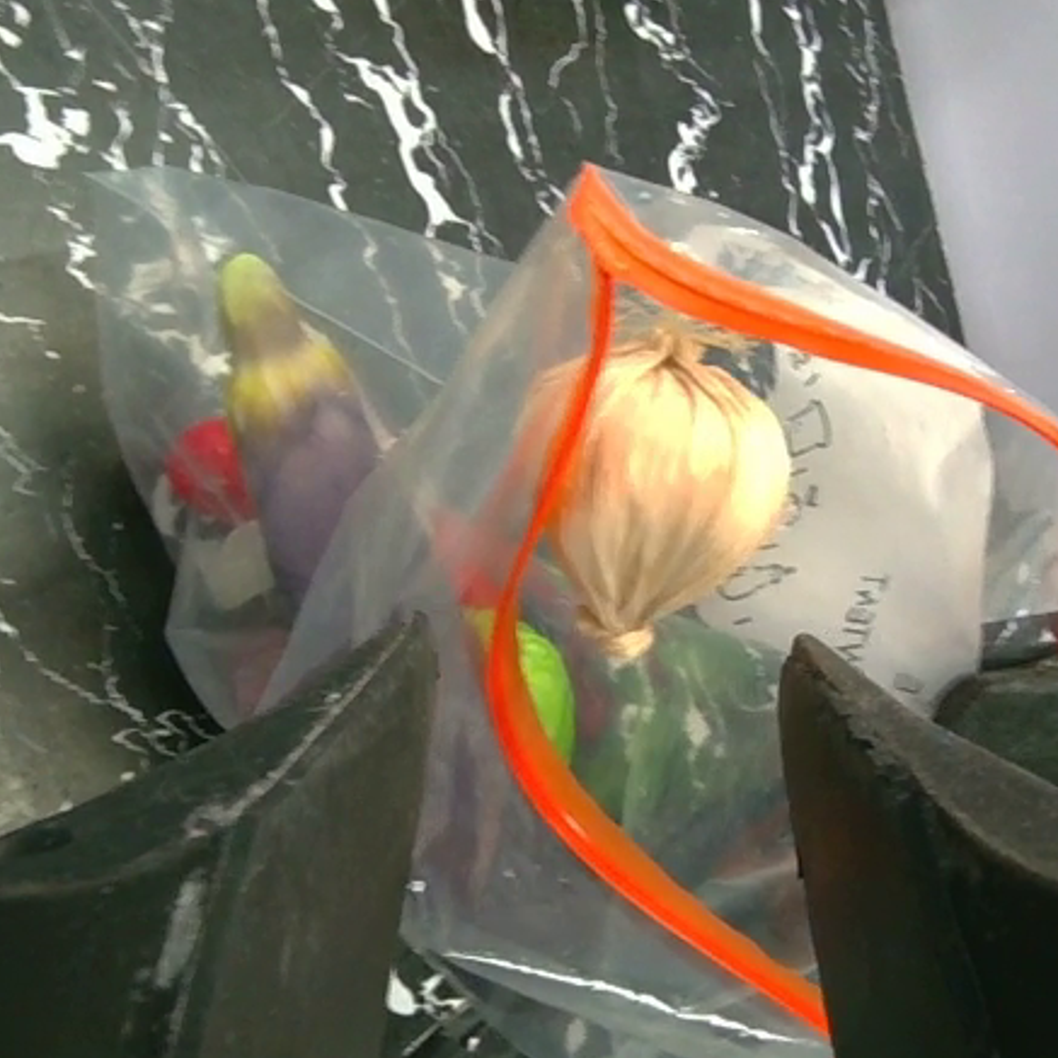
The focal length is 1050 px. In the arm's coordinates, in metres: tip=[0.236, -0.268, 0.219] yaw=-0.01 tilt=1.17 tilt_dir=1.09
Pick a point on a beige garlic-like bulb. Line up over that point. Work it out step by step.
Beige garlic-like bulb: at (681, 470)
Spot straight below the gripper: (74, 637)
Offset right in the image: about 0.007 m
Offset up in the image: about 0.026 m
Image right, in the arm's axes = (cos(yaw), sin(yaw)) = (cos(-0.01), sin(-0.01)) = (1.000, -0.010)
Image up, in the arm's axes = (-sin(yaw), cos(yaw)) = (0.010, 1.000)
Move = offset right * image right + offset up * image up = 0.007 * (1.000, -0.010) + 0.026 * (0.010, 1.000) = (0.007, 0.026) m
Target = tip + move = (0.236, -0.268) + (0.007, 0.026) = (0.243, -0.242) m
Distance to move = sqrt(0.007^2 + 0.026^2) = 0.027 m
Lined up already (within 0.02 m)? 0.027 >= 0.02, so no
